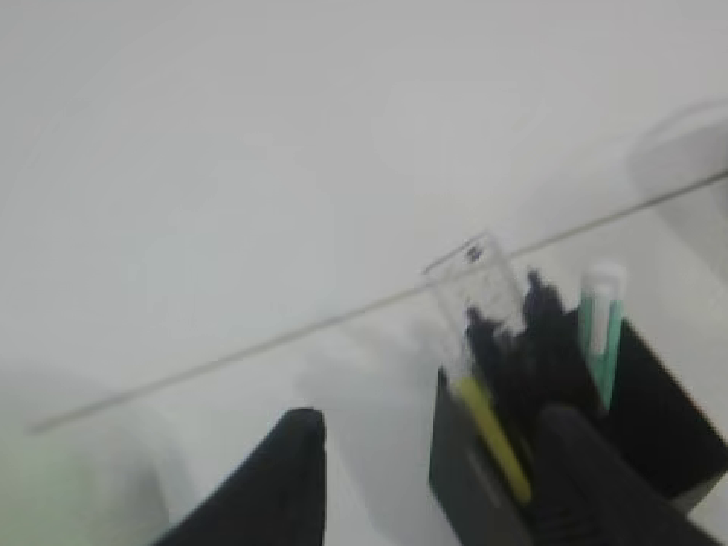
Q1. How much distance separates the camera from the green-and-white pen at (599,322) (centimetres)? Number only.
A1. 26.2

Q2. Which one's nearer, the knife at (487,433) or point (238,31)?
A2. knife at (487,433)

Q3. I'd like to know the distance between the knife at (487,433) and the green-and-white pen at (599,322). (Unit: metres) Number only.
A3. 0.056

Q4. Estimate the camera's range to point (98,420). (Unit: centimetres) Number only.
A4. 36.5

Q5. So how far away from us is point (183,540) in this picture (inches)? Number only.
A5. 3.3

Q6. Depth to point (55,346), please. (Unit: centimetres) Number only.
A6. 39.1

